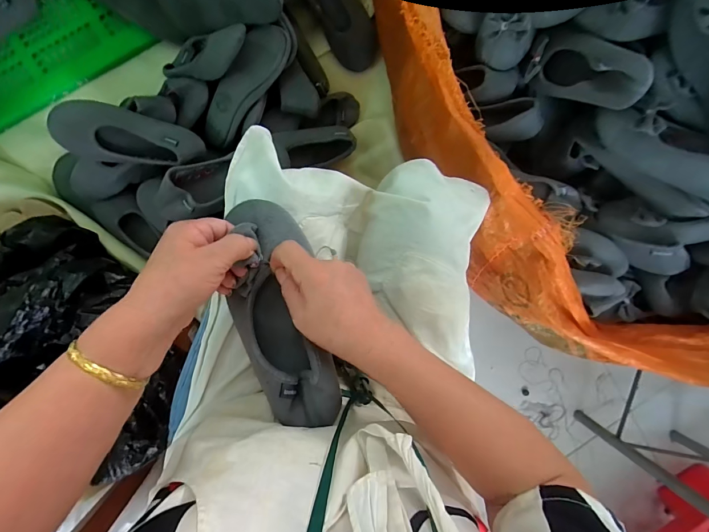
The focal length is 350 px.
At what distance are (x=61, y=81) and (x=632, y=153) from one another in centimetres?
108.7

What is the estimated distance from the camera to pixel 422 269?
0.391 meters

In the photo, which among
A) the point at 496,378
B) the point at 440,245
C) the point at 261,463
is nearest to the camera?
the point at 261,463

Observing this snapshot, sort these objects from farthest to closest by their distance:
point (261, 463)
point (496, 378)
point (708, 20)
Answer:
point (496, 378) > point (708, 20) > point (261, 463)

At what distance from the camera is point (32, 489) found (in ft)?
0.723

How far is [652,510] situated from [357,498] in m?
1.347

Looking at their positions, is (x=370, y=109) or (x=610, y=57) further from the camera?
(x=370, y=109)

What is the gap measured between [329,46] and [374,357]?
74.0 cm

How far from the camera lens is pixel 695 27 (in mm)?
499

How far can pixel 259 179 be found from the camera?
0.379 metres

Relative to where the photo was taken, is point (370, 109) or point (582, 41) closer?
point (582, 41)

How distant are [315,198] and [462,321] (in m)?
0.232

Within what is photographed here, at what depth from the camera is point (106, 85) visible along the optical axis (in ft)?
2.449

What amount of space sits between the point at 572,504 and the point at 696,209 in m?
0.573

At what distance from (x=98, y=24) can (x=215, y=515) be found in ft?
3.077

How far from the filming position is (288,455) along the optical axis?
0.893 ft

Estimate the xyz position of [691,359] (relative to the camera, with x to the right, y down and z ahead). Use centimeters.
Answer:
(58.7, 16.3, 60.5)

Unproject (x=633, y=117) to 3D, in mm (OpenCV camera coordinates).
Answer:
(431, -228, 535)

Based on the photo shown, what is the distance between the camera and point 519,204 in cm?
49.2

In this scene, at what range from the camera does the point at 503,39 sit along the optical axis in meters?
0.604

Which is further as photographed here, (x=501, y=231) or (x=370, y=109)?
(x=370, y=109)

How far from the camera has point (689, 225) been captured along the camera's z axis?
1.906ft

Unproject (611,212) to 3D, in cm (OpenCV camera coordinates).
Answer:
(45.9, -9.5, 61.9)
